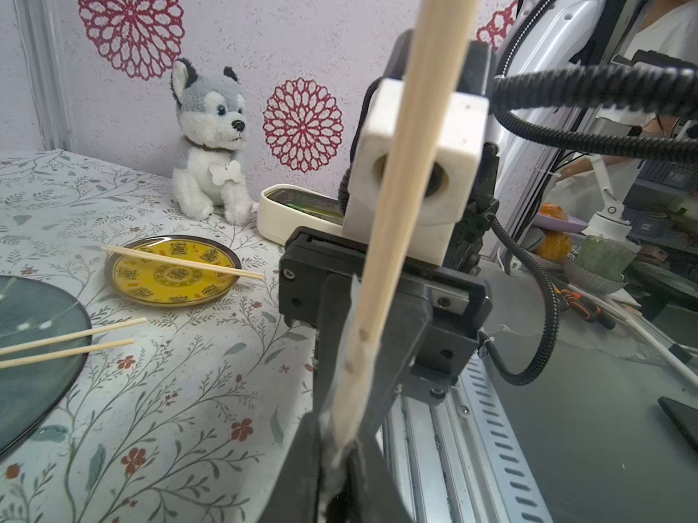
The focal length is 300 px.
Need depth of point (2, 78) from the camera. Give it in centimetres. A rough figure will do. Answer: 52 centimetres
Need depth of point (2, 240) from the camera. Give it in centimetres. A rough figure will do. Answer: 36 centimetres
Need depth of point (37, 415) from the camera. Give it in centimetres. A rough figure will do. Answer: 19 centimetres
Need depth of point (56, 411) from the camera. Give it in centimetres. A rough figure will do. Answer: 22 centimetres
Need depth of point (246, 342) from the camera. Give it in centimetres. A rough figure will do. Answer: 31 centimetres
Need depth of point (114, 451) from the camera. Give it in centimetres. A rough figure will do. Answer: 20 centimetres
